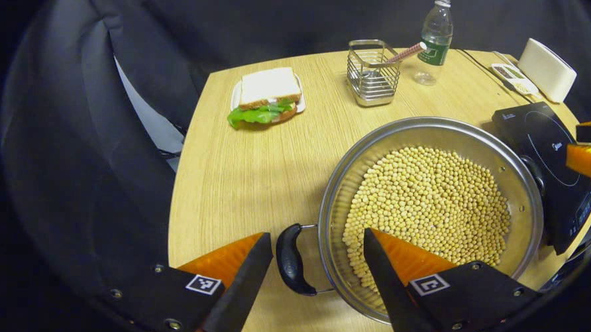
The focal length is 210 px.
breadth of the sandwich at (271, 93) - 4.0 inches
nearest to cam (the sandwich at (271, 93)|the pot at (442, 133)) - the pot
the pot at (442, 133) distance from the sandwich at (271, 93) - 10.4 inches
